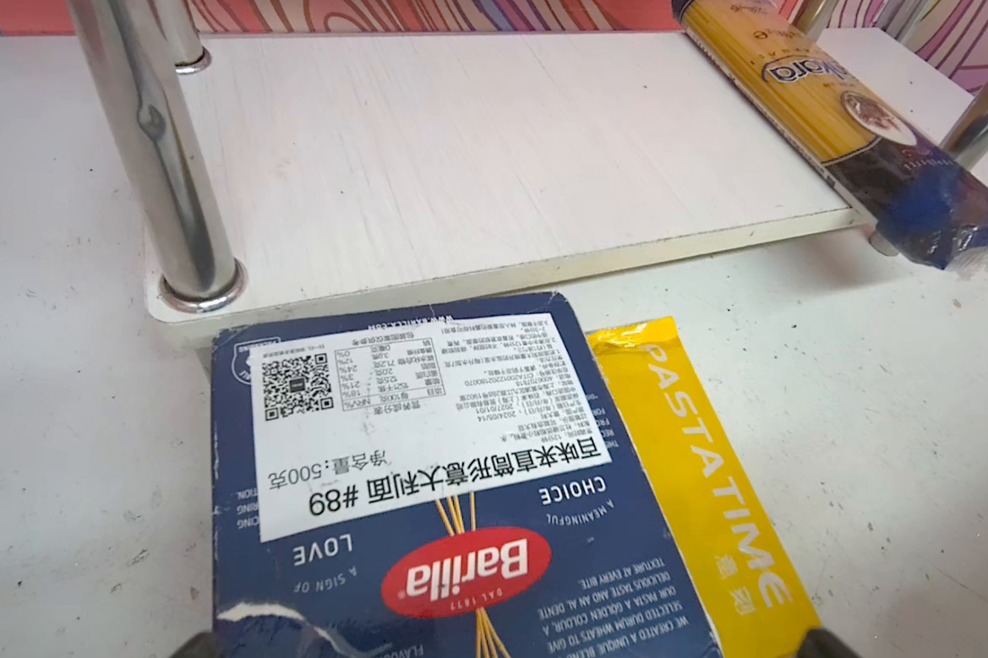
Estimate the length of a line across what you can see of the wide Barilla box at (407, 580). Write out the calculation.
True span ≈ 13.9 cm
Opposite edges: (214, 582), (687, 578)
Span in pixels = √((687 − 214)² + (582 − 578)²) = 473 px
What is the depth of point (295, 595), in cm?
15.6
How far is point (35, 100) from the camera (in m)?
0.367
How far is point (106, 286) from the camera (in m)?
0.290
